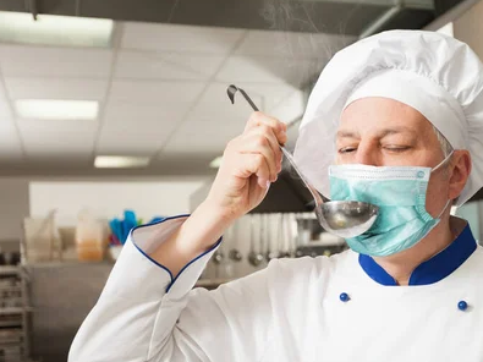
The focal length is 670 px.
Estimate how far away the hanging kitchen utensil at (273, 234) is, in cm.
460.9
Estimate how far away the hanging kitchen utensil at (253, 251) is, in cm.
469.5
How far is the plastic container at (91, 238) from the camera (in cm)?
499.6
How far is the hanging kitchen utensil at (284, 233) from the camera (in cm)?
460.5
